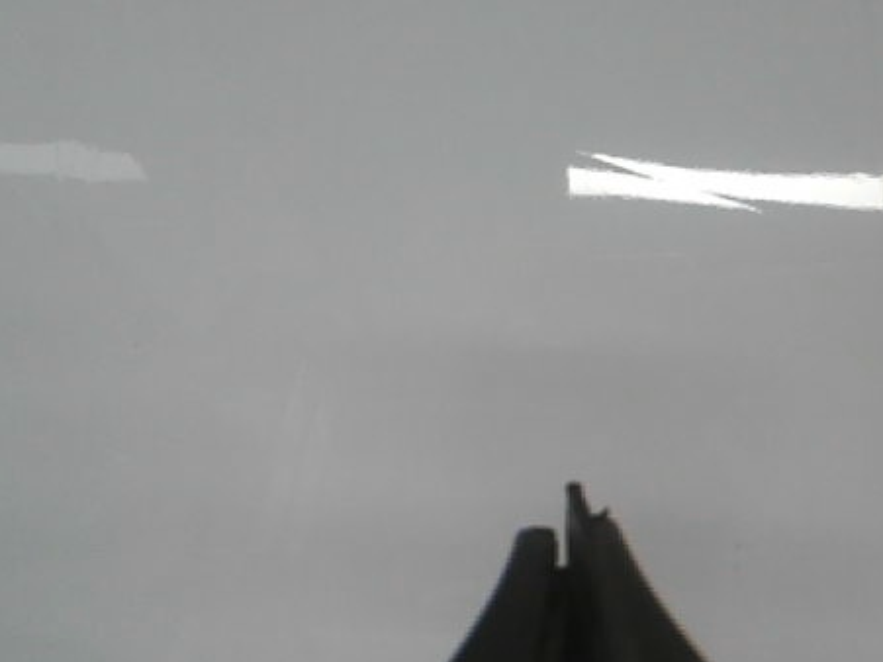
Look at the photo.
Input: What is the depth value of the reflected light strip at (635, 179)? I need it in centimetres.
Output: 32.8cm.
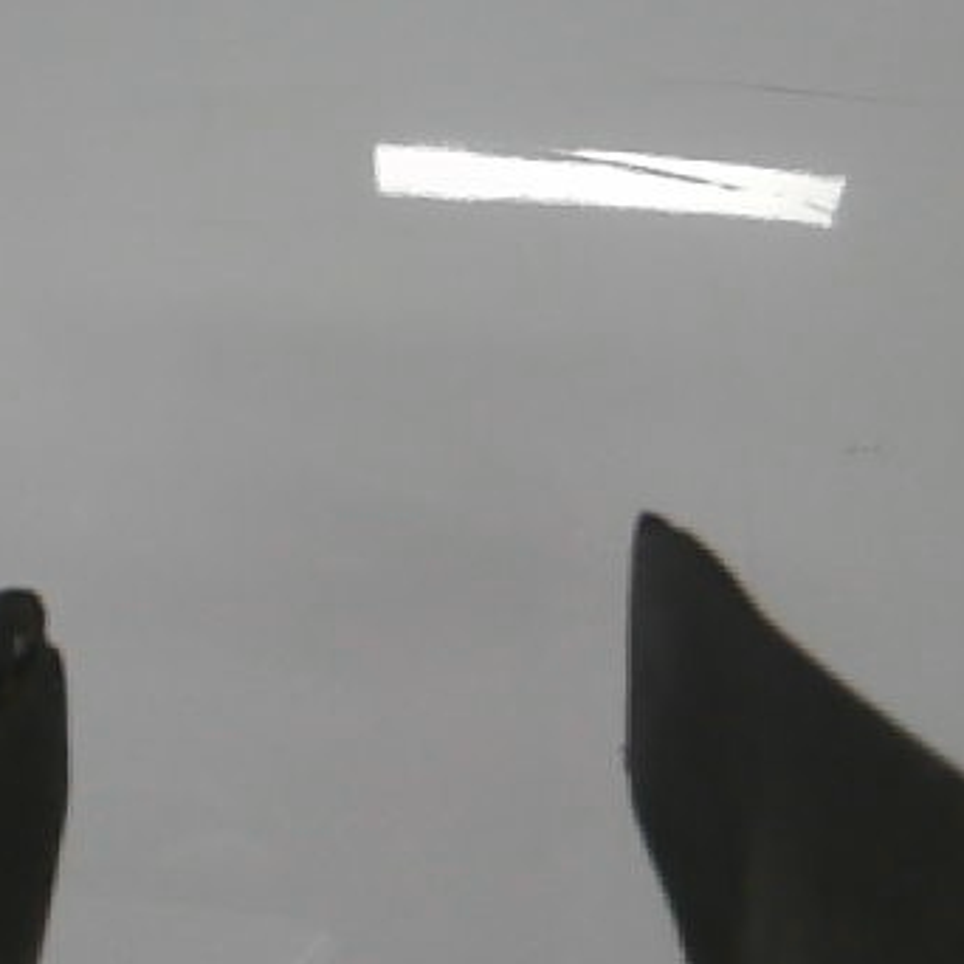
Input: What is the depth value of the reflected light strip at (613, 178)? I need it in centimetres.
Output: 39.1cm.
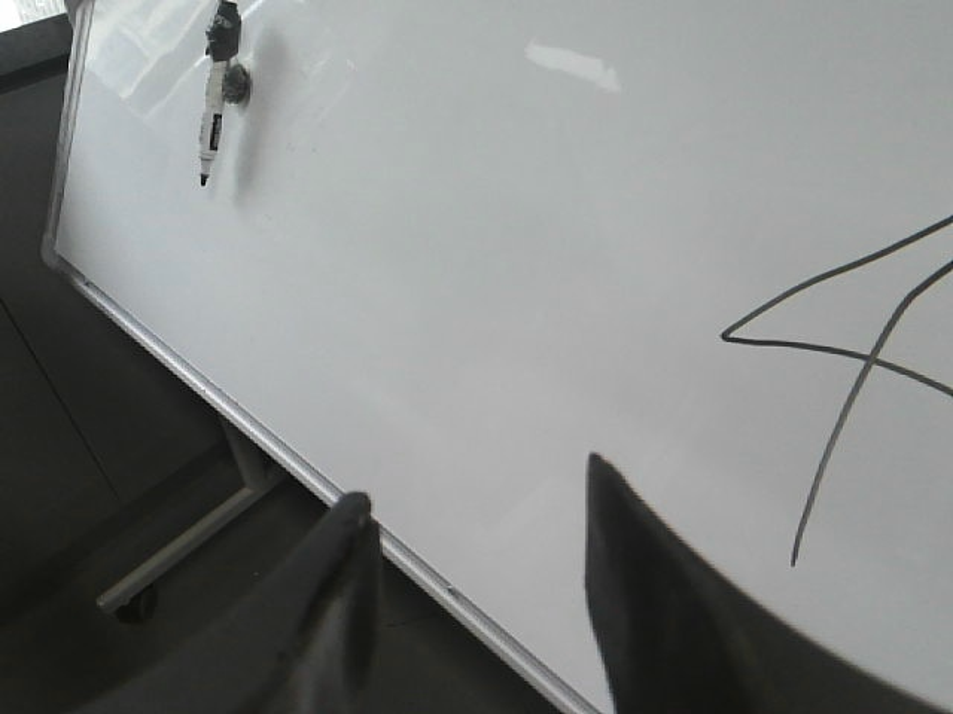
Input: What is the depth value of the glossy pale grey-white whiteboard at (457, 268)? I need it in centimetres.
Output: 46.3cm.
